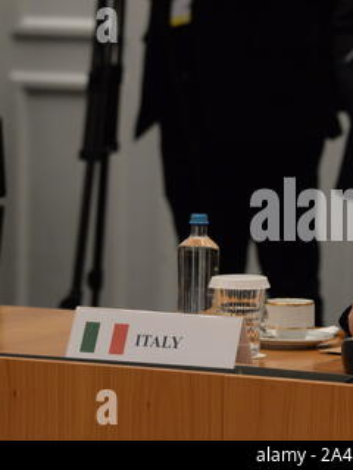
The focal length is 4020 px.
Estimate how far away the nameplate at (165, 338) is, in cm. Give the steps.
Opposite edges: (70, 332), (239, 343)
Real size ≈ 29.9 cm
Size in the image = √((239 − 70)² + (343 − 332)²) = 169 px
Depth = focal length × real size ÷ size in the image = 4020 × 29.9 ÷ 169 = 711.2 cm
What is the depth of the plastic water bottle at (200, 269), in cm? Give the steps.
Opposite edges: (198, 213), (198, 313)
Real size ≈ 19.2 cm
Size in the image = 313 − 213 = 100 px
Depth = focal length × real size ÷ size in the image = 4020 × 19.2 ÷ 100 = 771.8 cm
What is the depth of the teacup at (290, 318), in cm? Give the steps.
Opposite edges: (265, 319), (315, 319)
Real size ≈ 9.2 cm
Size in the image = 315 − 265 = 50 px
Depth = focal length × real size ÷ size in the image = 4020 × 9.2 ÷ 50 = 739.7 cm
